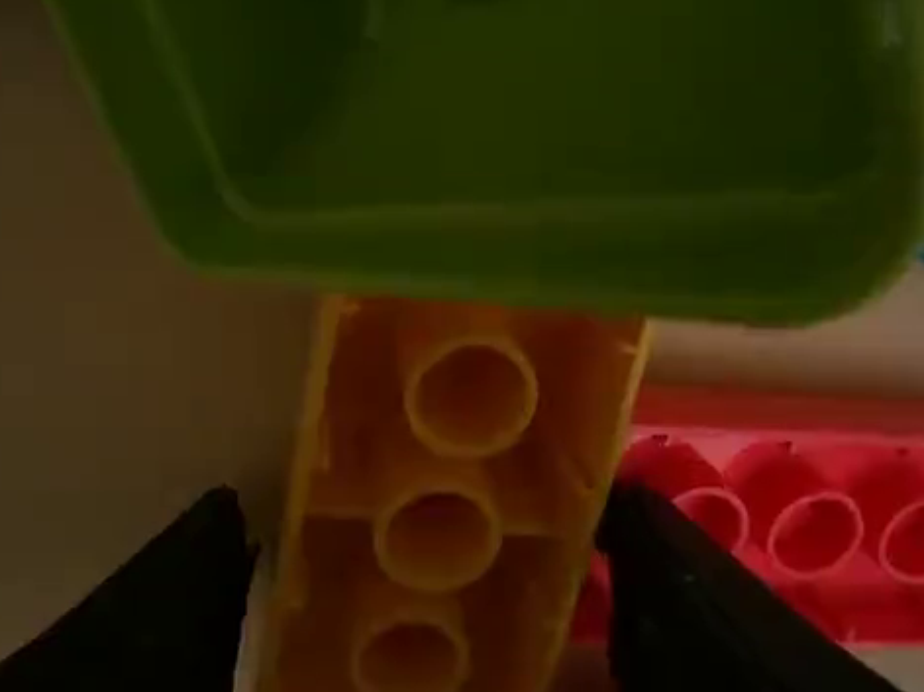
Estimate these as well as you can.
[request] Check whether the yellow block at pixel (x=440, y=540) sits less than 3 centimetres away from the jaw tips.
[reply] yes
